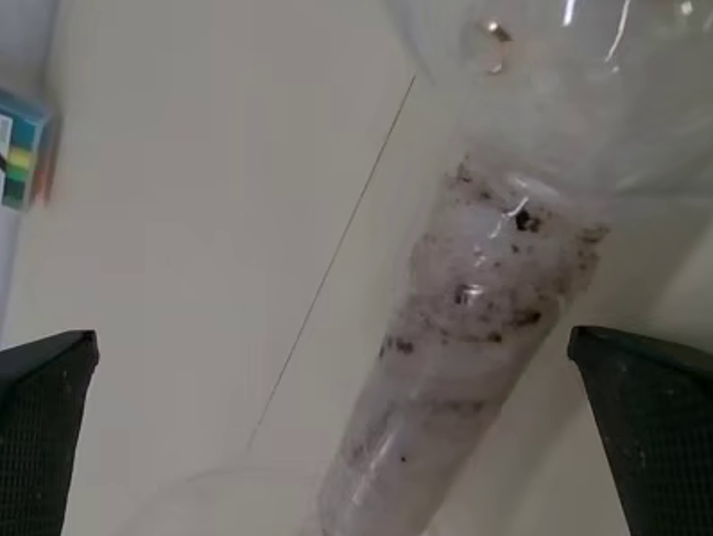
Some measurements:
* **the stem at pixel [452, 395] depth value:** 0.101 metres
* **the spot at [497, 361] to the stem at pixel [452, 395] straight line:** 0.008 metres
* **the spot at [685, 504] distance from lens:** 0.080 metres
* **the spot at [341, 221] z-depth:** 0.176 metres
